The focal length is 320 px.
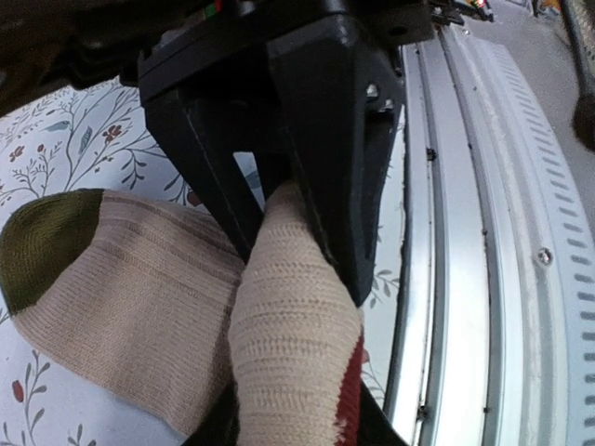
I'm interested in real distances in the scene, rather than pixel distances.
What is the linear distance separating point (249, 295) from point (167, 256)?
60 mm

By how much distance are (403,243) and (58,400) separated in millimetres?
170

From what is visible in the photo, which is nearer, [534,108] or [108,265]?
[108,265]

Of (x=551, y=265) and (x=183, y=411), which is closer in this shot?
(x=183, y=411)

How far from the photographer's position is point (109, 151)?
17.2cm

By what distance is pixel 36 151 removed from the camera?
17.7 cm

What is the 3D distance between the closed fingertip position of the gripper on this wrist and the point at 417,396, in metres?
0.049

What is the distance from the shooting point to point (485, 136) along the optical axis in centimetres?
18.0

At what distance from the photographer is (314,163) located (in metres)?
0.073

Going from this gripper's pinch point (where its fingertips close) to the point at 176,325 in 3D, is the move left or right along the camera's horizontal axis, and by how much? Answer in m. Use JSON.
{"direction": "left", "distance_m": 0.045}

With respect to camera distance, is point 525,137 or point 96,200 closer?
point 96,200

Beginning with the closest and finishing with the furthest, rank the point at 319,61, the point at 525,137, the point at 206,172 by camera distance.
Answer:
the point at 319,61 → the point at 206,172 → the point at 525,137

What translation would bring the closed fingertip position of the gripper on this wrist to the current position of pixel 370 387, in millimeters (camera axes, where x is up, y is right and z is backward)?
(-11, 28, -10)

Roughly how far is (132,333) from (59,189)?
114 millimetres

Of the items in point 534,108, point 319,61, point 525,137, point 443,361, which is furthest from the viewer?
point 534,108

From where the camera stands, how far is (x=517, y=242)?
0.136 meters

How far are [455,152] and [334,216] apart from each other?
0.133 meters

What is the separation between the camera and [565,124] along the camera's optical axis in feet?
0.642

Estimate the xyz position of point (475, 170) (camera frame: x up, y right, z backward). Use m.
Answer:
(0.028, 0.105, -0.163)

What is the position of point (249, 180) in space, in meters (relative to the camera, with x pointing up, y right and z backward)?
(0.019, -0.023, -0.158)

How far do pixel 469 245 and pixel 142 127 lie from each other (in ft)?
0.661

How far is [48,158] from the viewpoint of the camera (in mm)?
172

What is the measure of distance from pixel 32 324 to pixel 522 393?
0.211 metres

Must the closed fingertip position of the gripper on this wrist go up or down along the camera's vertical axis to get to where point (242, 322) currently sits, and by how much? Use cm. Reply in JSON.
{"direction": "up", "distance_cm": 2.6}

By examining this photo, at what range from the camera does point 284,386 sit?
6.1 cm

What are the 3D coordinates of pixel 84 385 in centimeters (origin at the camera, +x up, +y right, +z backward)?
(-6.9, -8.7, -9.9)

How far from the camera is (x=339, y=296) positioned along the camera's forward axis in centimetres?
7.8
